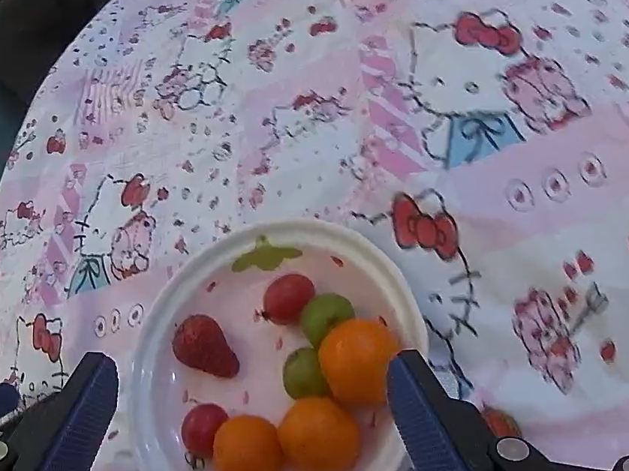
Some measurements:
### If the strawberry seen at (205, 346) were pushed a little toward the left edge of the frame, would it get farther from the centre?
Yes.

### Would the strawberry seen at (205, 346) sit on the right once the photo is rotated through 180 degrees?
Yes.

